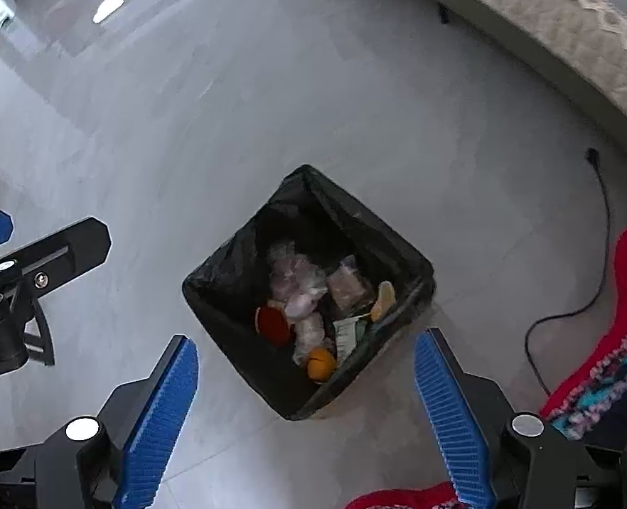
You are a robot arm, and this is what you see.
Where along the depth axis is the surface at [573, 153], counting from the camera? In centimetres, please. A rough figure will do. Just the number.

85

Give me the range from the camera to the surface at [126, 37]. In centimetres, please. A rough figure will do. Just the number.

151

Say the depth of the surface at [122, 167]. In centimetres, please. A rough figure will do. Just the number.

120

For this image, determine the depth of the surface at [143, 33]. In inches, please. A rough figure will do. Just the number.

58

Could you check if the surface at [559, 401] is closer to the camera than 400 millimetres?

no

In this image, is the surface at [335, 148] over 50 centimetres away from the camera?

yes

